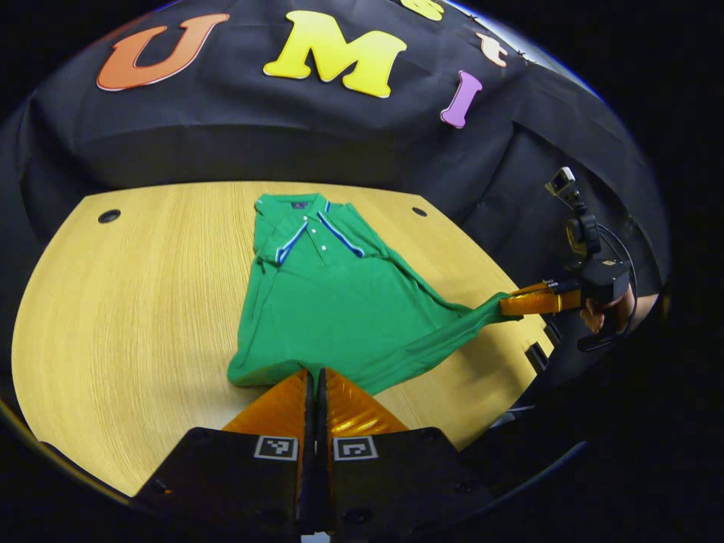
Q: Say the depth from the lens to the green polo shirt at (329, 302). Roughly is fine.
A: 311 mm
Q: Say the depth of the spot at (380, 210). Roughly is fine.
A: 608 mm
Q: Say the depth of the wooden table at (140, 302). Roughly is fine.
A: 199 mm
